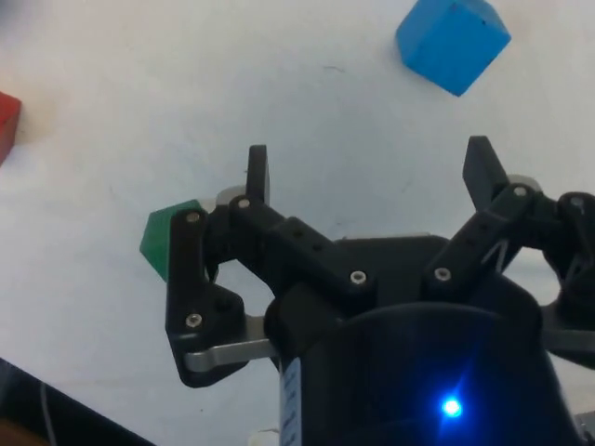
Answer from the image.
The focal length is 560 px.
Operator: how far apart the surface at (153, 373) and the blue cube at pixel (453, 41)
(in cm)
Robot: Approximately 53.6 cm
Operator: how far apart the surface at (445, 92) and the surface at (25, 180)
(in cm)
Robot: Approximately 36.5 cm
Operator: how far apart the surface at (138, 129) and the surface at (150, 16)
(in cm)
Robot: Approximately 9.7 cm
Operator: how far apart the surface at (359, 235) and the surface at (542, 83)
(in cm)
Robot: Approximately 20.4 cm
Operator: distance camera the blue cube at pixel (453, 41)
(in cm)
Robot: Approximately 35.9 cm
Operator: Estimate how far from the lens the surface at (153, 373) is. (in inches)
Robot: Approximately 27.9 in
